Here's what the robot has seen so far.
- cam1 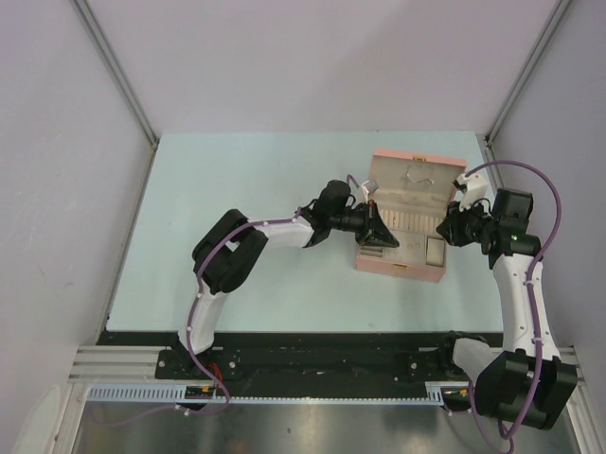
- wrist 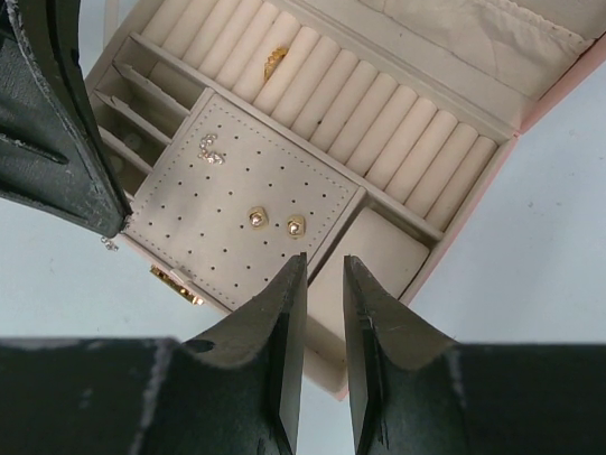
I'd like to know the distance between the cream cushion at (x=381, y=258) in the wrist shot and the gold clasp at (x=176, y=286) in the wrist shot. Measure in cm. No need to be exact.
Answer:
12 cm
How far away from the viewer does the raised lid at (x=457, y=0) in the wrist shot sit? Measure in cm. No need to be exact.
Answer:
19 cm
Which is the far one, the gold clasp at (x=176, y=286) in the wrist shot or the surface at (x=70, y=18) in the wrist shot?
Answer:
the gold clasp at (x=176, y=286) in the wrist shot
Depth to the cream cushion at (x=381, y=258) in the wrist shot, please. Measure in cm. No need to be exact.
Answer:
23 cm
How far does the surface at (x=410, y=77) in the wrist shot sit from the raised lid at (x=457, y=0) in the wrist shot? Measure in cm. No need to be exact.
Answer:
5 cm
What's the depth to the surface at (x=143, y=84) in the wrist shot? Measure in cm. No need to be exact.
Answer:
26 cm
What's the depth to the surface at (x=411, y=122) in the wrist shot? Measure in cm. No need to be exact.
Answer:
24 cm
